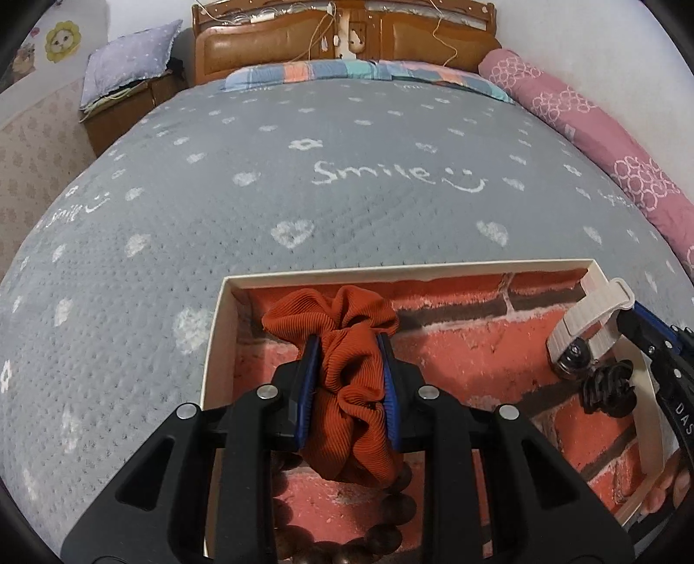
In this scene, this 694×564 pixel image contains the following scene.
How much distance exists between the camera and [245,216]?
0.261 meters

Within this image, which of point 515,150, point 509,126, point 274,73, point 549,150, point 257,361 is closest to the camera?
point 257,361

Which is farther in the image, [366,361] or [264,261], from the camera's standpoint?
[264,261]

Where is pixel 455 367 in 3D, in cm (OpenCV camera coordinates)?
(7.0, 5.9, 15.7)

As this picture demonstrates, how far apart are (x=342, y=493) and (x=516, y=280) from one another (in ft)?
0.653

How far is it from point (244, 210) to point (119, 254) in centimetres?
16.2

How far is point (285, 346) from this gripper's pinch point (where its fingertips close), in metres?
0.053

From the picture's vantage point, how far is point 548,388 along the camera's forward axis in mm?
141

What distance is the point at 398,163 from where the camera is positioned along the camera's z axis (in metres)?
0.342

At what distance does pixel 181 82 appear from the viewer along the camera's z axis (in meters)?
1.008

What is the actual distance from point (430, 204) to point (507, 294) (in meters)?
0.133

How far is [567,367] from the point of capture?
0.445ft

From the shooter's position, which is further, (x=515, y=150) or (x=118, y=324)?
(x=515, y=150)

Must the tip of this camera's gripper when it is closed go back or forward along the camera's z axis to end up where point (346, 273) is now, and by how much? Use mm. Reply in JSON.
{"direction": "forward", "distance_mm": 36}

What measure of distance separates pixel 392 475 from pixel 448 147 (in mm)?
469

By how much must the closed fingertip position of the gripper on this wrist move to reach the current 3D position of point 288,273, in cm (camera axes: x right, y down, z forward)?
(-3.6, -3.6, 3.2)

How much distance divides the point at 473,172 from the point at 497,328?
267 millimetres

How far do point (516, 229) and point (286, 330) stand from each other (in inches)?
10.74

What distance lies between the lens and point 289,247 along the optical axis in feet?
0.751

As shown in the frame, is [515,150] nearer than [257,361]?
No

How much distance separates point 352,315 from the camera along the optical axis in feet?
0.402

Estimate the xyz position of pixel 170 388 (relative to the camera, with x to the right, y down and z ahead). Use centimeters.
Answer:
(-12.1, 7.7, 14.2)

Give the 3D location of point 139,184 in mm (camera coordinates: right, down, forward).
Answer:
(-346, -153, 327)

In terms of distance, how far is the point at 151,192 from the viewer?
305mm

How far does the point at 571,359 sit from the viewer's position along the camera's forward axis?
0.433ft

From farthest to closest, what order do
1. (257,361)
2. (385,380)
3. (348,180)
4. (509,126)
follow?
1. (509,126)
2. (348,180)
3. (257,361)
4. (385,380)

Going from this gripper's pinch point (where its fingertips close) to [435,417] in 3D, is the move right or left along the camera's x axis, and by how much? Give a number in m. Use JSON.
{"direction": "right", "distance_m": 0.024}
